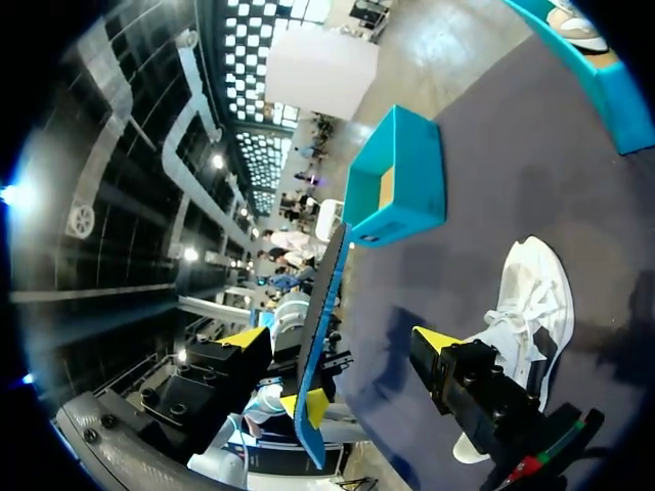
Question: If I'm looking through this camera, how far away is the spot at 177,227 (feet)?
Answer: 15.3ft.

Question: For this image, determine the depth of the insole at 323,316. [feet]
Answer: 0.4ft.

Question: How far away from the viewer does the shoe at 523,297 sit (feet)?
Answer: 0.5ft.

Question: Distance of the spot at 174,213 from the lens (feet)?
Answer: 14.6ft.

